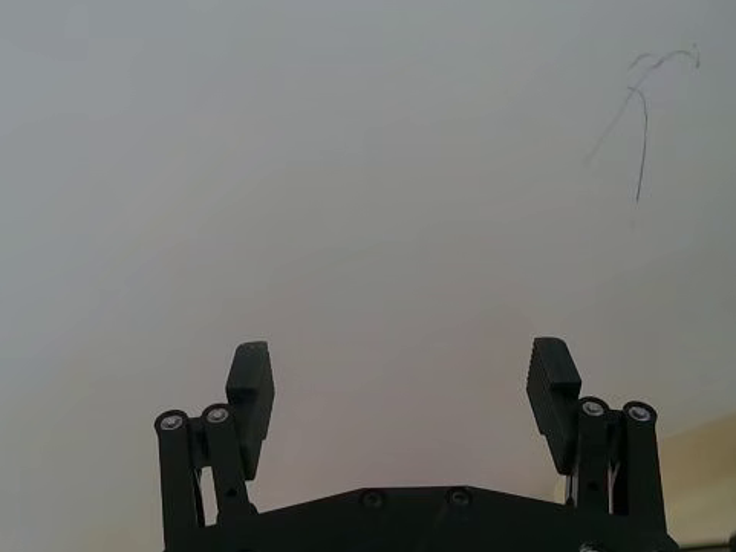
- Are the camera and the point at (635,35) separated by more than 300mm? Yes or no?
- yes
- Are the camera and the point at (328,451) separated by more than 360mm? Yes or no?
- yes
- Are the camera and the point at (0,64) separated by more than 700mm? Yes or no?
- no
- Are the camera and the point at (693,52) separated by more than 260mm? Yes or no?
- yes
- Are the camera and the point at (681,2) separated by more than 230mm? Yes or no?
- yes
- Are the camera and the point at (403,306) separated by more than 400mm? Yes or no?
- yes
